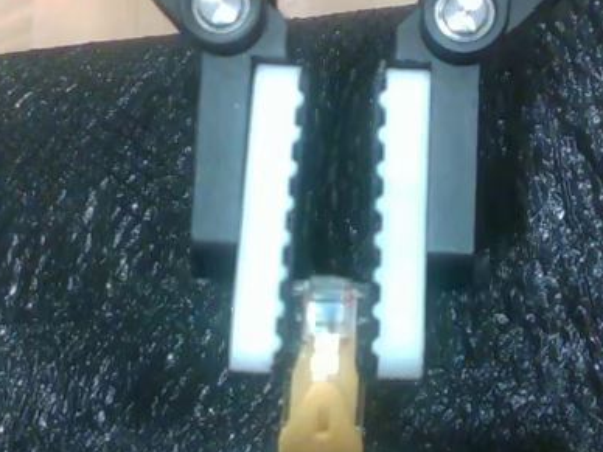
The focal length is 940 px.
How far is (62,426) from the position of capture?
413 mm

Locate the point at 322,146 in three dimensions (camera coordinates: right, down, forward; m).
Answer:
(0.010, -0.036, 0.436)

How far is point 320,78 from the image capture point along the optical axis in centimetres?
44.9

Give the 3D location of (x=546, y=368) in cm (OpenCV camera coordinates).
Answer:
(10.0, 5.8, 38.2)

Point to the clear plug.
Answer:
(333, 317)

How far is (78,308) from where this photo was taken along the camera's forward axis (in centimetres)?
43.0

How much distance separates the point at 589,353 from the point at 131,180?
220mm

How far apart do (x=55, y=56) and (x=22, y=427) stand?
0.18 meters

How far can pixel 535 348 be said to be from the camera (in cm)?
38.6

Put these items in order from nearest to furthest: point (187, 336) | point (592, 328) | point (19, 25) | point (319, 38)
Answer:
point (592, 328), point (187, 336), point (319, 38), point (19, 25)

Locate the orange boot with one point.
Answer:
(320, 448)

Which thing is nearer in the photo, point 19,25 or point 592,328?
point 592,328

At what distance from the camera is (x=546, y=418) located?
0.37 metres

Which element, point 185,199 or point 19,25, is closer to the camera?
point 185,199

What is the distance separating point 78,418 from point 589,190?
0.795 ft

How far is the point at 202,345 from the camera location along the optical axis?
0.41m

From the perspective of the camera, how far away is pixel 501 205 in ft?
1.34

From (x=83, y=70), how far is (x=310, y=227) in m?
0.14

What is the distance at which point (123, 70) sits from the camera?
47.1 centimetres
